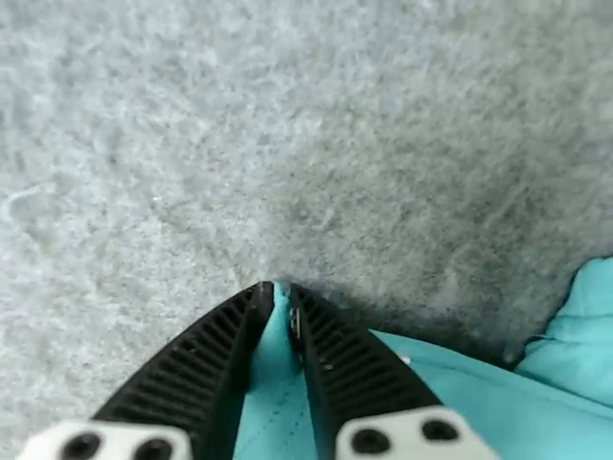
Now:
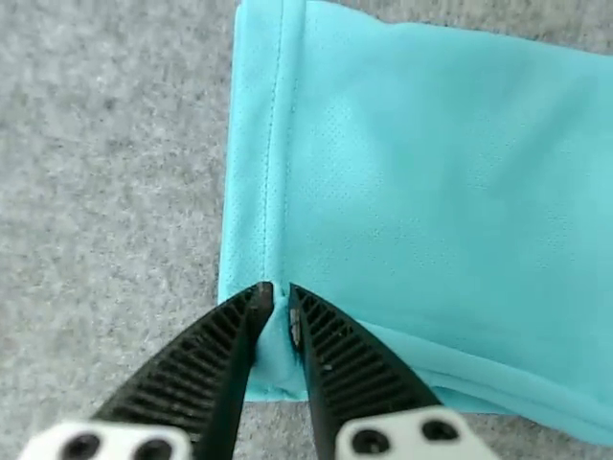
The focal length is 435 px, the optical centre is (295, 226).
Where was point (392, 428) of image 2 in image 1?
on the gripper
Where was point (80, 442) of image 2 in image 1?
on the gripper
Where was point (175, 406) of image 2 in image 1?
on the gripper
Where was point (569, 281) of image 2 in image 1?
hidden
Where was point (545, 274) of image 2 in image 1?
hidden
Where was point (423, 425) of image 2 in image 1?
on the gripper
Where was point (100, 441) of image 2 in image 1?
on the gripper
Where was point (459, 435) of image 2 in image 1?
on the gripper
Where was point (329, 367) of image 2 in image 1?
on the gripper
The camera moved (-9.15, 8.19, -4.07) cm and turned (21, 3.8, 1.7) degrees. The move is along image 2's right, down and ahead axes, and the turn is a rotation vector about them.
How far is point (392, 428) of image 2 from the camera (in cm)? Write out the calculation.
Match in image 1: it moves with the camera, so can't triangulate
Estimated depth ≈ 7.4 cm
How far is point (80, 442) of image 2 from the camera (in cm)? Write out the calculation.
Match in image 1: it moves with the camera, so can't triangulate
Estimated depth ≈ 7.2 cm
